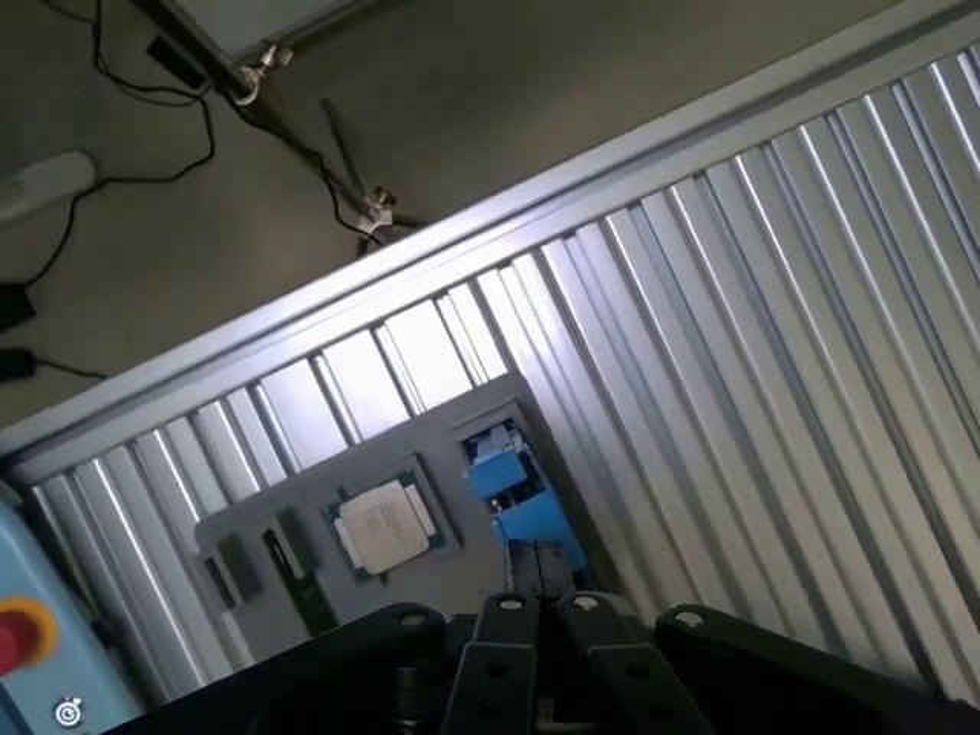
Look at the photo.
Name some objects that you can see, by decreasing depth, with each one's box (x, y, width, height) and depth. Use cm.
- white power strip: [0, 152, 96, 75], 116.2 cm
- blue plastic part: [0, 502, 142, 233], 30.7 cm
- blue plastic part: [495, 492, 91, 79], 18.0 cm
- blue plastic part: [467, 450, 60, 49], 17.8 cm

